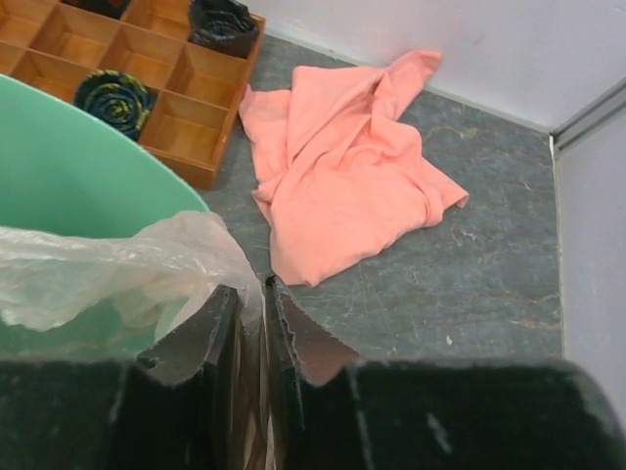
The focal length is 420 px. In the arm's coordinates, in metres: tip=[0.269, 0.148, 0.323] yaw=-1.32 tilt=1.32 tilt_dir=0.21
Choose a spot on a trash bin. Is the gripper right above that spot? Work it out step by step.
Trash bin: at (43, 171)
Where the gripper would land: (206, 379)
Offset right in the picture ≈ -0.118 m
Offset up in the picture ≈ 0.100 m
Picture right, in the arm's axes = (cos(yaw), sin(yaw)) = (cos(-1.32), sin(-1.32)) = (0.248, -0.969)
Picture up, in the arm's axes = (-sin(yaw), cos(yaw)) = (0.969, 0.248)
Move = offset right * picture right + offset up * picture up = -0.118 * (0.248, -0.969) + 0.100 * (0.969, 0.248) = (0.068, 0.139) m
New position = tip + move = (0.269, 0.148) + (0.068, 0.139) = (0.337, 0.287) m
Distance to move = sqrt(0.068^2 + 0.139^2) = 0.155 m
Lined up (within 0.02 m)? 0.155 >= 0.02, so no
